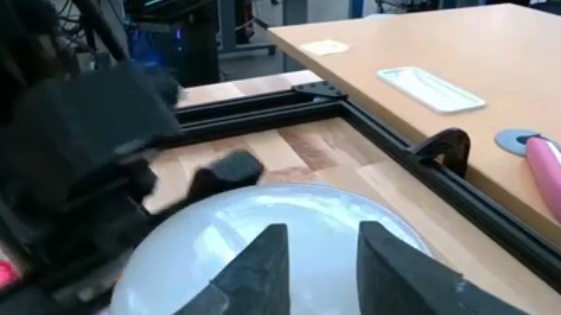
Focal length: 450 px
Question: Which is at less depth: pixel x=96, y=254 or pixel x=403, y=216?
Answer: pixel x=96, y=254

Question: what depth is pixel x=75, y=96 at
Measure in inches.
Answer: 6

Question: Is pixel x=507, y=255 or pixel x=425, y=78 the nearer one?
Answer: pixel x=507, y=255

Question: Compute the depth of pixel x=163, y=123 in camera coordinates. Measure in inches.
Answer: 6

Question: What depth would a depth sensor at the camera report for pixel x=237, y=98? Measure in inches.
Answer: 24

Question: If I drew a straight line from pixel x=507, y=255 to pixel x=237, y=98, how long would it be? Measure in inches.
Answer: 15

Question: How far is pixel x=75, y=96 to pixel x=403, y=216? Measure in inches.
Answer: 13

